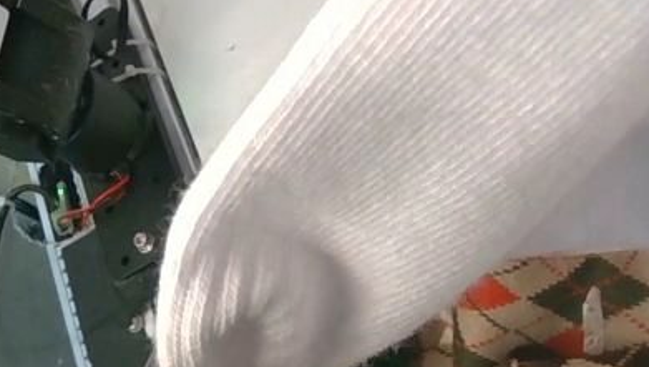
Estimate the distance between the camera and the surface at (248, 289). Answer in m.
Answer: approx. 0.086 m
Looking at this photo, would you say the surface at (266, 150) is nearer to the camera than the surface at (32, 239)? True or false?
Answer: true
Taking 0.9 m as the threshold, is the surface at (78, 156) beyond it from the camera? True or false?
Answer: false
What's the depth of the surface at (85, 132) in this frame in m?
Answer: approx. 0.426 m
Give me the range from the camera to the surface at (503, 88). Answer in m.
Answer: approx. 0.086 m
